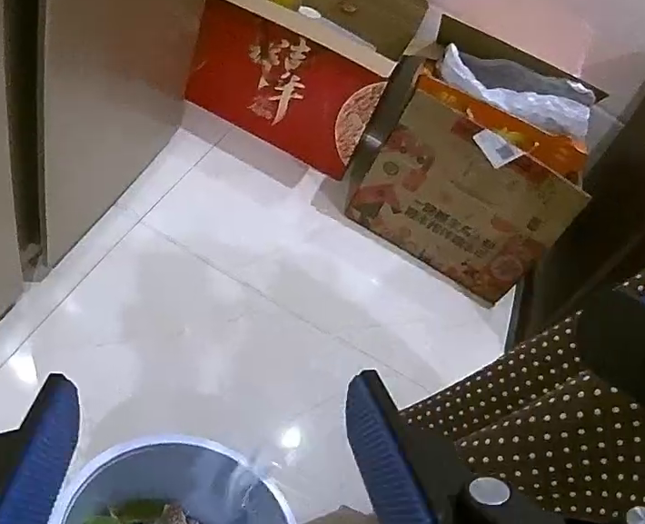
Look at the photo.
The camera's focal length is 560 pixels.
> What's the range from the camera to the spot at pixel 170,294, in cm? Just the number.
94.1
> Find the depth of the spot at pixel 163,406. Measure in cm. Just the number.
82.1
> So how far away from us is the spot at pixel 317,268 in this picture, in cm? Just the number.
109.6
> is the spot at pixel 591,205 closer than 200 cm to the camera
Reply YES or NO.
YES.
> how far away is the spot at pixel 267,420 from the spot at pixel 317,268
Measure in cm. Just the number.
33.7
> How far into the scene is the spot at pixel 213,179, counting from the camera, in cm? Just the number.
113.6
